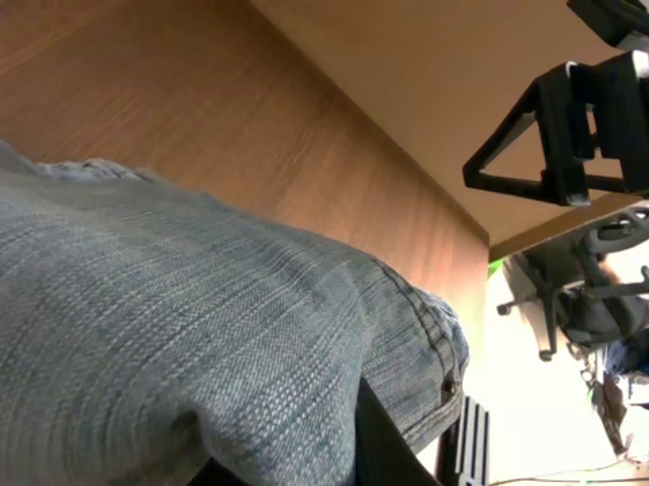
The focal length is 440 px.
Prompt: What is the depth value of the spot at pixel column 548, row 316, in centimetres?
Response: roughly 259.8 centimeters

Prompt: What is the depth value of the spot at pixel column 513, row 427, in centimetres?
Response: roughly 205.9 centimeters

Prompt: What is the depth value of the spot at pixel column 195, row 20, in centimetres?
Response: roughly 55.8 centimeters

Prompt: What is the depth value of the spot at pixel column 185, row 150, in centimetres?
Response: roughly 46.3 centimeters

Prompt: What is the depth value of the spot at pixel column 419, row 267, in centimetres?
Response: roughly 64.6 centimeters

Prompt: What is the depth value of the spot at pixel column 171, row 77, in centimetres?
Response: roughly 49.3 centimeters

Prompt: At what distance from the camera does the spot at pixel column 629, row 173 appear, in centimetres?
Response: roughly 20.7 centimeters

